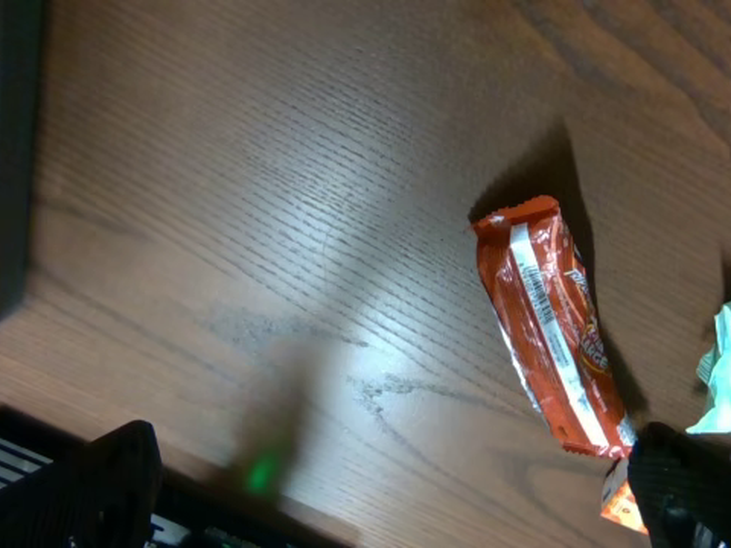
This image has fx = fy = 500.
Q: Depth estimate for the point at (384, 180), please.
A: I'd say 10.0 inches.
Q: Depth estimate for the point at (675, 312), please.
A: I'd say 10.1 inches.
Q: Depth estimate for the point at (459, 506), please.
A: I'd say 14.0 inches.
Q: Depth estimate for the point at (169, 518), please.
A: I'd say 14.9 inches.
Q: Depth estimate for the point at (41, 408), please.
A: I'd say 15.2 inches.
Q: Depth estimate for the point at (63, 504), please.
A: I'd say 2.9 inches.
